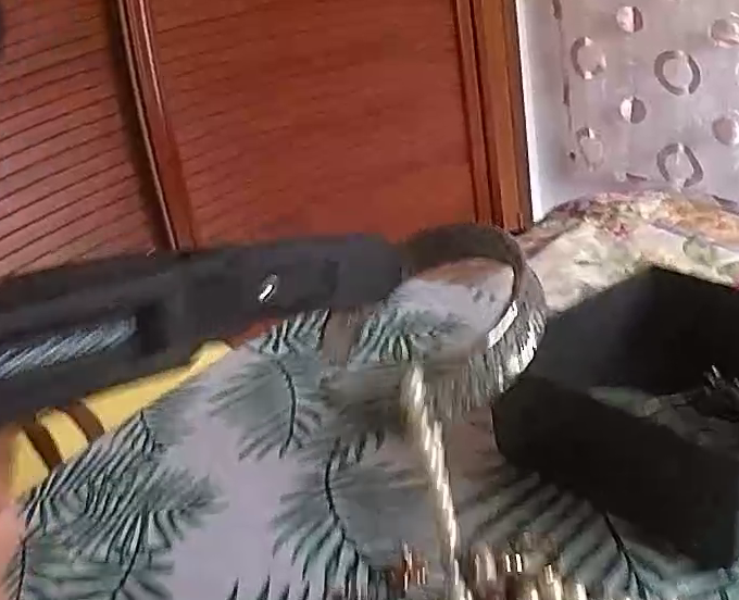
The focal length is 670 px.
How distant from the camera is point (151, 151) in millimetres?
922

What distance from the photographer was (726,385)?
292 millimetres

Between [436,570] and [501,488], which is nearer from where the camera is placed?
[436,570]

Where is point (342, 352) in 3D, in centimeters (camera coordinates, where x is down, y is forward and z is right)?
(1.3, 17.1, -0.7)

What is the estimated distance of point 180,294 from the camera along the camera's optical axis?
4.86 inches

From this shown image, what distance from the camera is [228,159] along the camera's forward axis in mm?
1020

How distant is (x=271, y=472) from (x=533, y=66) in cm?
224.4

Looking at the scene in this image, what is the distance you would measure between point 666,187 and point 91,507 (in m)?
2.13

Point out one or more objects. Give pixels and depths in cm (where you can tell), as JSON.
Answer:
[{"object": "box", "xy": [685, 410]}, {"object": "bangle", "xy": [522, 292]}, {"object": "wooden wardrobe", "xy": [196, 19], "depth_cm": 93.1}]

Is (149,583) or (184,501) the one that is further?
(184,501)

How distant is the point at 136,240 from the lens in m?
0.97

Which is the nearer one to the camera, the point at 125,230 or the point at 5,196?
the point at 5,196

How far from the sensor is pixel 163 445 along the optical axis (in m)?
0.39

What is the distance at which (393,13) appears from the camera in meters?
1.20

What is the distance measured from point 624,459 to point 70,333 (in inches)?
7.74

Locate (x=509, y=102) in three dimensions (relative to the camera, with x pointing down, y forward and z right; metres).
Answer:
(-0.719, 2.293, 0.457)

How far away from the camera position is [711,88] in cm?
184.2

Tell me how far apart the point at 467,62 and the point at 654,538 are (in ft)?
4.15
